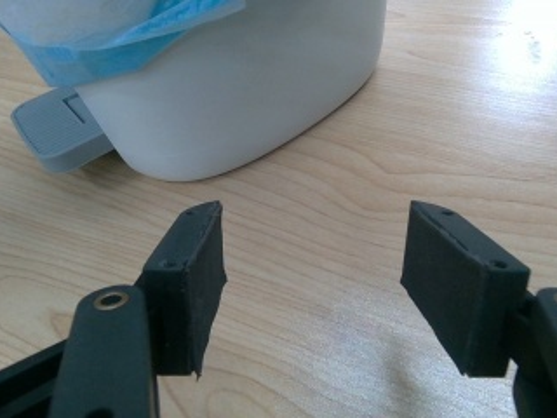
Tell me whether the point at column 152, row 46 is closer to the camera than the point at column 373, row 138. Yep
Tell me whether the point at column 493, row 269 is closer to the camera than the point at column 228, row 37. Yep
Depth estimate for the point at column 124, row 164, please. About 210 millimetres
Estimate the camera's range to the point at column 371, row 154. About 187 millimetres
